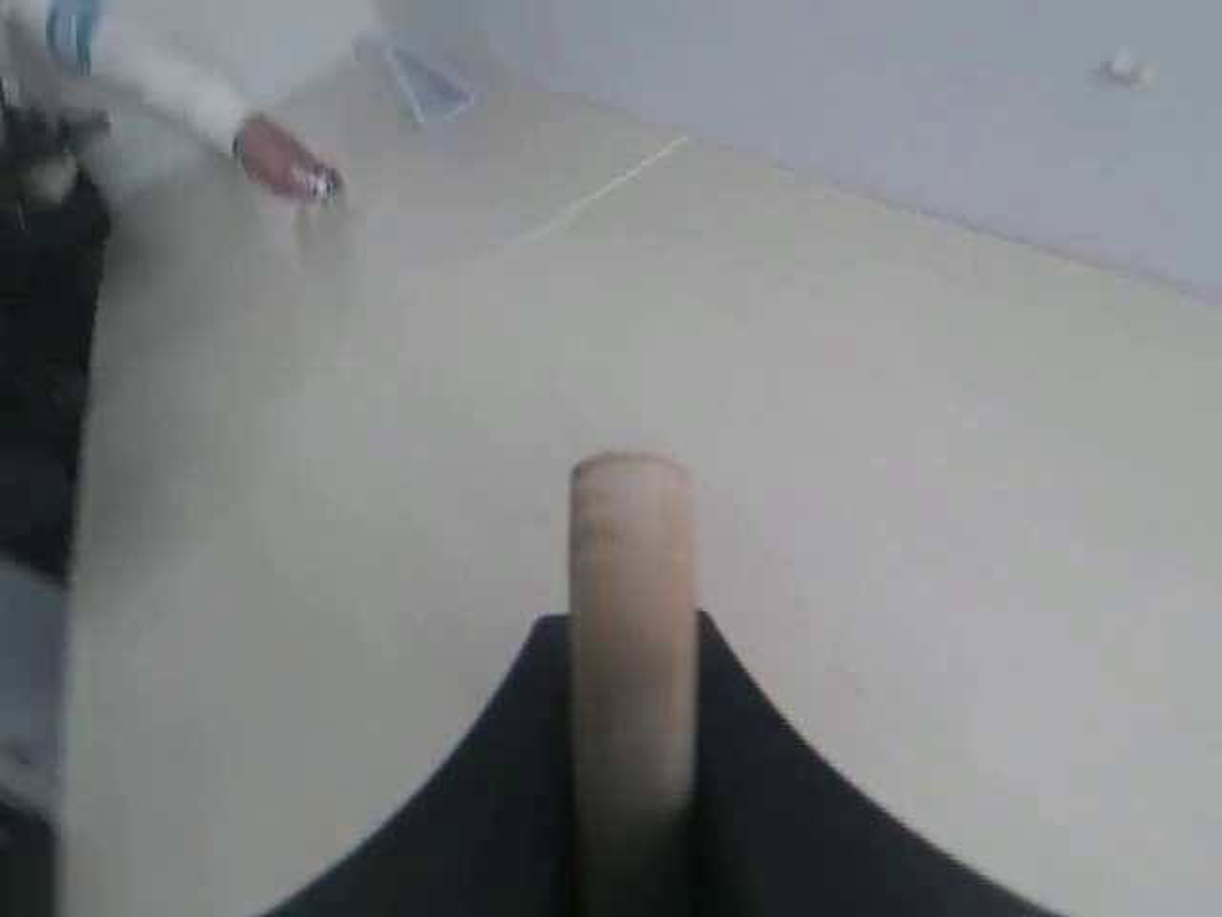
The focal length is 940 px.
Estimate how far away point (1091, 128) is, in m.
0.50
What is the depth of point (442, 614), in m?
0.57
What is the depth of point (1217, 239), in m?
0.47
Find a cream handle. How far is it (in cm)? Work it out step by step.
Position in the image: (631, 610)
Edges: (569, 684), (697, 684)
Size in pixels = 697 - 569 = 128 px
Real size ≈ 1.2 cm
Depth = focal length · real size / size in pixels = 940 · 1.2 / 128 = 8.8 cm
